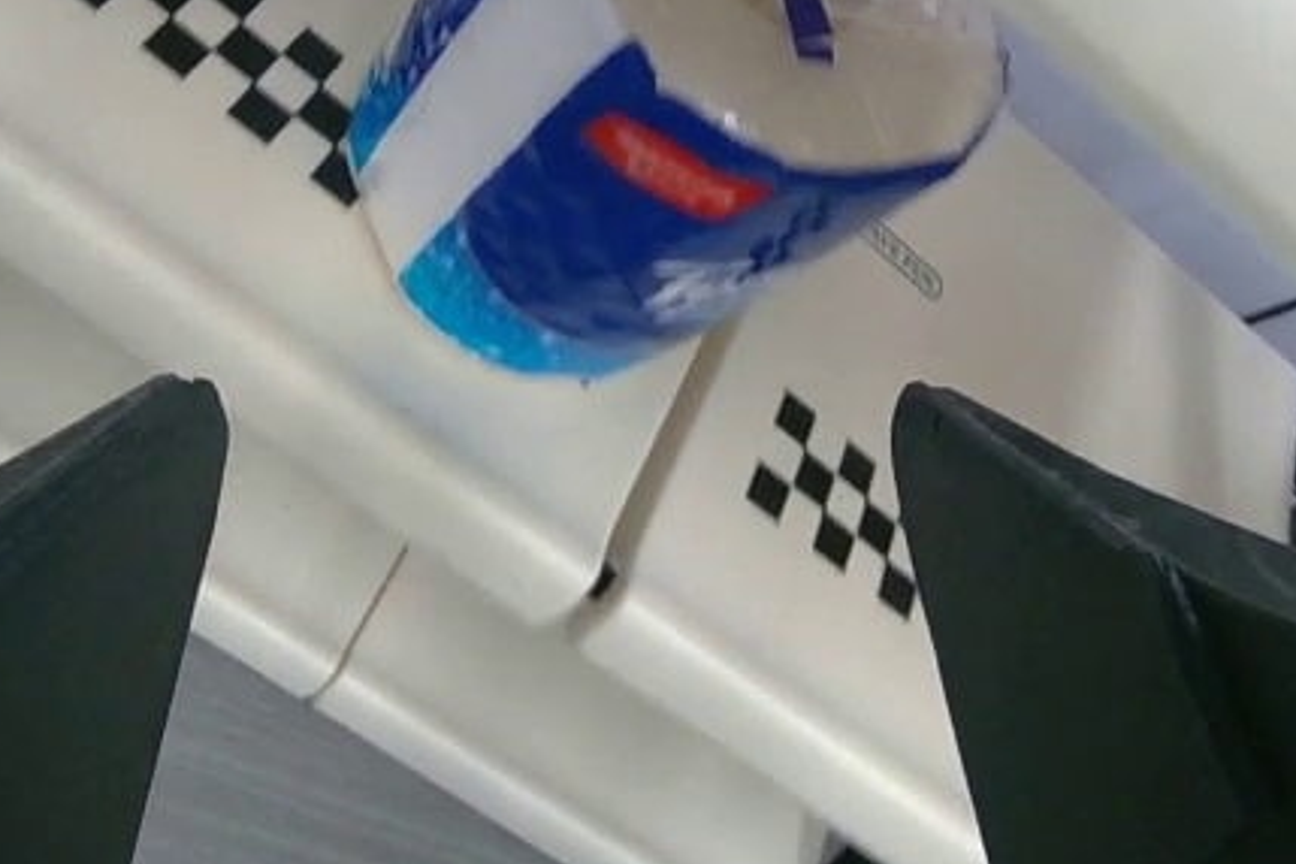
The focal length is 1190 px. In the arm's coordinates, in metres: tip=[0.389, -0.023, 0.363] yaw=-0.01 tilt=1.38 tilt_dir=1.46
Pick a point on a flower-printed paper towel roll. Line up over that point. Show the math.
Flower-printed paper towel roll: at (672, 67)
Where the gripper would land: (281, 596)
Error right in the picture: about 0.025 m
Error up in the picture: about 0.068 m
Picture right, in the arm's axes = (cos(yaw), sin(yaw)) = (cos(-0.01), sin(-0.01)) = (1.000, -0.010)
Picture up, in the arm's axes = (-sin(yaw), cos(yaw)) = (0.010, 1.000)
Move = error right * picture right + error up * picture up = 0.025 * (1.000, -0.010) + 0.068 * (0.010, 1.000) = (0.026, 0.068) m
Target = tip + move = (0.389, -0.023) + (0.026, 0.068) = (0.415, 0.045) m
Length of the move = sqrt(0.026^2 + 0.068^2) = 0.073 m
Lined up to begin with (within 0.02 m)? 0.073 >= 0.02, so no
